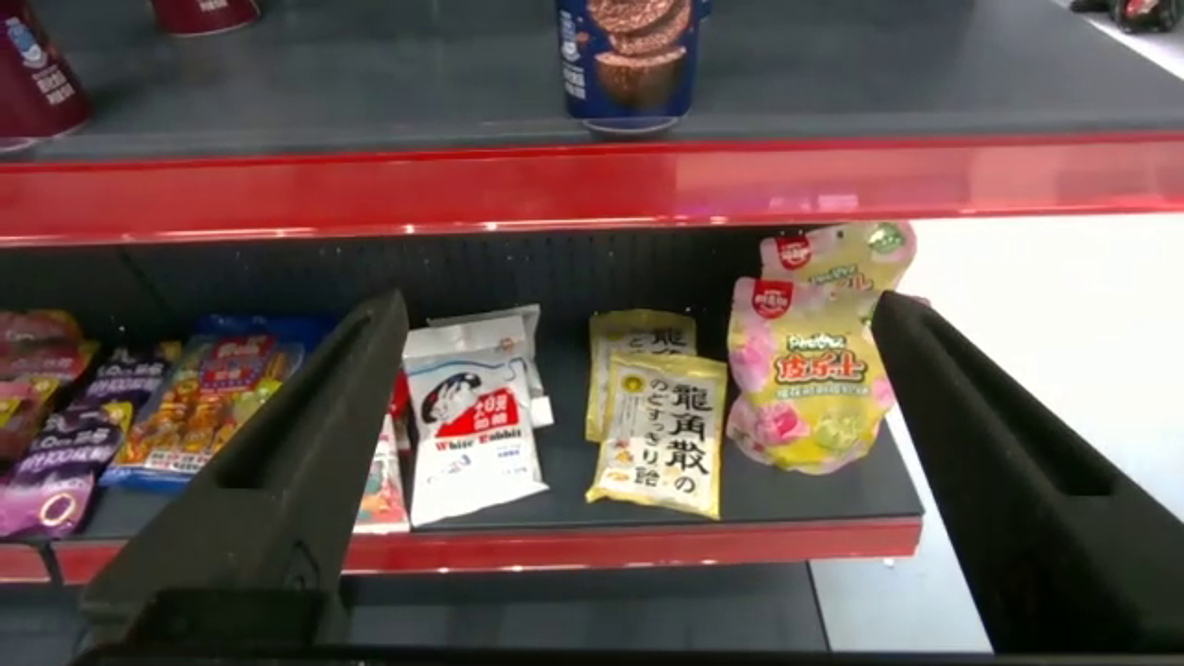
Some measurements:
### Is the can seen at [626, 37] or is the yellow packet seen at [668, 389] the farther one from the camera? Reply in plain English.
Of the pair the can seen at [626, 37] and the yellow packet seen at [668, 389], the one farther out is the yellow packet.

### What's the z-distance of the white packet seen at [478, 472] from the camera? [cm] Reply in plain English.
The depth of the white packet seen at [478, 472] is 60.8 cm.

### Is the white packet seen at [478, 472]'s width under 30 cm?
Yes

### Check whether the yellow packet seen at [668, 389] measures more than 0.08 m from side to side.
Yes

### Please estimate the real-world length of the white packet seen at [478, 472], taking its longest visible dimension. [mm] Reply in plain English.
Taking its longest dimension, the white packet seen at [478, 472] measures about 203 mm.

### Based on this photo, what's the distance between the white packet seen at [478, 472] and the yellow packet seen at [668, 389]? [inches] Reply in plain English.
The real-world distance between the white packet seen at [478, 472] and the yellow packet seen at [668, 389] is approximately 8.8 in.

